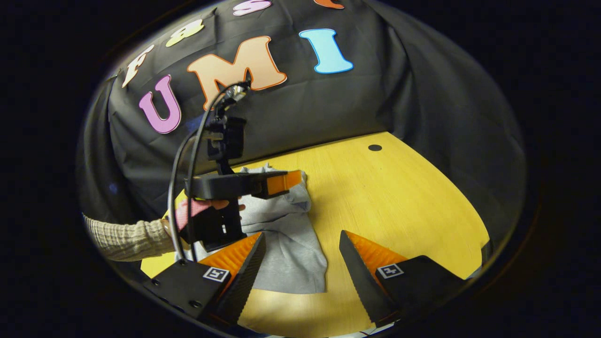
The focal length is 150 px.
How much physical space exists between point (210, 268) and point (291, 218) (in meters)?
0.26

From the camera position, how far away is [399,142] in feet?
1.74

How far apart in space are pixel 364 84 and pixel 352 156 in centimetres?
39.7

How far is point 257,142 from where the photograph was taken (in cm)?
63.6

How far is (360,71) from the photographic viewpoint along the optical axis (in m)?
0.49

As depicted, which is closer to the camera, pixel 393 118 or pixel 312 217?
pixel 312 217

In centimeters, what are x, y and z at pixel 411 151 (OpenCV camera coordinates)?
(41.9, -9.4, 45.8)

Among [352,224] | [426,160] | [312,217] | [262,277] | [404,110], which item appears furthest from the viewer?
[404,110]

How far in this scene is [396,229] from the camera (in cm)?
24.8

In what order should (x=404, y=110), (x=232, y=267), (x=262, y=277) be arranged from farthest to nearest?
(x=404, y=110), (x=262, y=277), (x=232, y=267)

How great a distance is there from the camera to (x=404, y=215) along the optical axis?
26.5cm

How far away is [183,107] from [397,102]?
41.62 inches

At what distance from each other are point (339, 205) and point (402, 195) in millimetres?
169

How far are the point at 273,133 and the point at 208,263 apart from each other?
61.2 cm

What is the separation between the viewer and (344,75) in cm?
50.7

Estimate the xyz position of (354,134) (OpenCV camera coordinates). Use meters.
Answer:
(0.249, -0.205, 0.645)

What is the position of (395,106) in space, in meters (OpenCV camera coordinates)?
(0.485, -0.388, 0.589)

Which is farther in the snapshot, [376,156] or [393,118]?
[393,118]

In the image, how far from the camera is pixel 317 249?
25.6 centimetres

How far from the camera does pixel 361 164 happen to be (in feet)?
1.54

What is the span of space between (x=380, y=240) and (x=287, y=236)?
0.20m

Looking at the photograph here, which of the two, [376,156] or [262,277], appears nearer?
[262,277]

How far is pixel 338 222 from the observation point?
309mm
